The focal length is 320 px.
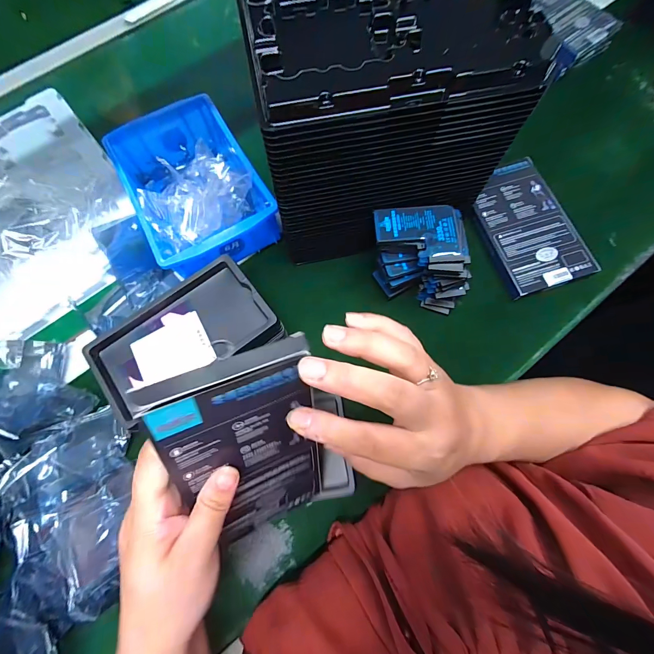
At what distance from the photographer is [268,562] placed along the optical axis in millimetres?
291

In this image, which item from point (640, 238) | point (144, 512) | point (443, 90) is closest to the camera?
point (144, 512)

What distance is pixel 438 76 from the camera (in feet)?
0.697

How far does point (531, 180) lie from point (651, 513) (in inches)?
13.72

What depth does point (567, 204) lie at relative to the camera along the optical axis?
0.450 m

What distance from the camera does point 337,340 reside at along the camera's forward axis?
0.165 meters

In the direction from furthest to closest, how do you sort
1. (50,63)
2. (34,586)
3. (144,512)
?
1. (50,63)
2. (34,586)
3. (144,512)

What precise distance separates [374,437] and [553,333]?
0.933 ft

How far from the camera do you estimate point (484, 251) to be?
36.5cm

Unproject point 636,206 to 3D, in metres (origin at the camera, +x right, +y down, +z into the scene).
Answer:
(0.383, -0.149, 0.394)

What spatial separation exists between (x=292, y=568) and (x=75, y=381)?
0.966 feet

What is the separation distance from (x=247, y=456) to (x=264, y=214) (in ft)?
0.759

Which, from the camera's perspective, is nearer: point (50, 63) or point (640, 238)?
point (640, 238)

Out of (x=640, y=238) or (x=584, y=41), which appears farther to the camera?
(x=584, y=41)

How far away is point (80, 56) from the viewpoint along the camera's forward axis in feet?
1.597

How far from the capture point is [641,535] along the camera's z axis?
17.6 cm

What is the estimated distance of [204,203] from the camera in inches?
14.83

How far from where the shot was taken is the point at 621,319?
2.611 feet

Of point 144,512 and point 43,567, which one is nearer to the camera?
point 144,512

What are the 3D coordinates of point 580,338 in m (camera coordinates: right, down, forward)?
(0.773, 0.036, 0.972)

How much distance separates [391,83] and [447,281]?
17.5cm

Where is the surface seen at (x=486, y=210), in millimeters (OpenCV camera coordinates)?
(187, -137, 373)

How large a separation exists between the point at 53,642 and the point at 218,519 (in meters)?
0.257
